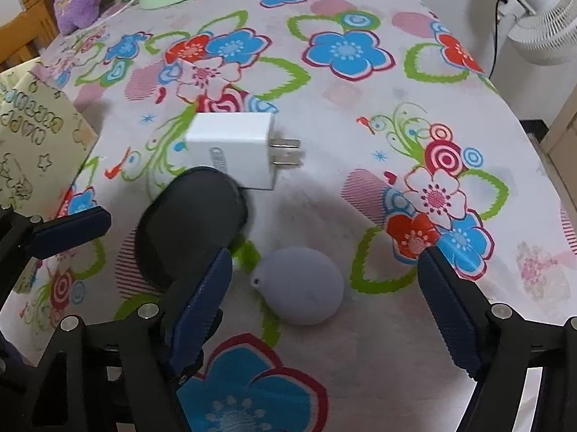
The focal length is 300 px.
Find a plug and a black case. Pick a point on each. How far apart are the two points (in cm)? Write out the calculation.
Plug: at (235, 147), depth: about 14.5 cm
Black case: at (192, 224), depth: about 14.1 cm
Offset in the image plane: about 4.6 cm
Depth offset = 14.5 - 14.1 = 0.4 cm
Distance = sqrt(offset in the image plane^2 + depth offset^2) = sqrt(4.6^2 + 0.4^2) = 4.6 cm
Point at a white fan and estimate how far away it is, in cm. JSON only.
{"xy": [553, 7], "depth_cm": 38.5}
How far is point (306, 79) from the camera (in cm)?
22.8
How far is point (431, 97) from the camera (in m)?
0.213
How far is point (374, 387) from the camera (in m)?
0.110
